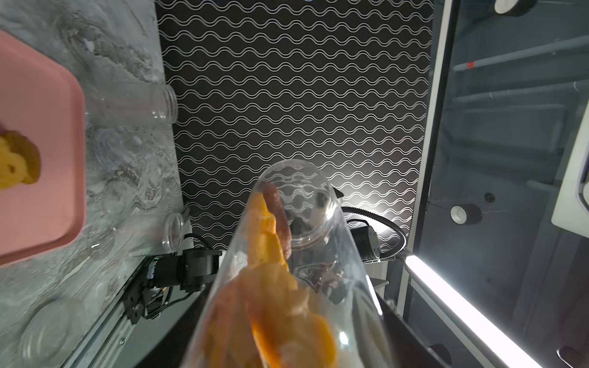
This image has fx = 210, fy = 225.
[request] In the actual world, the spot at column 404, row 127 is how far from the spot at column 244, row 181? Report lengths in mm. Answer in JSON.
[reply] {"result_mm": 646}
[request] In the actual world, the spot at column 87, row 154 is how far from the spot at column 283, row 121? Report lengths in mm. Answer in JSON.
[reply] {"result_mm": 529}
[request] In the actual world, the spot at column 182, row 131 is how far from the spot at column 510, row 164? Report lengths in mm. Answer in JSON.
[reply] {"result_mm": 2607}
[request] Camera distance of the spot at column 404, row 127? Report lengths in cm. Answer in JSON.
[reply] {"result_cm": 80.2}
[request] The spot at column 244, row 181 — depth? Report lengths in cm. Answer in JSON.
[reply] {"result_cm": 76.4}
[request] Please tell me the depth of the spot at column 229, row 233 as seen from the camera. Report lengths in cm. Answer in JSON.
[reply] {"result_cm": 80.3}
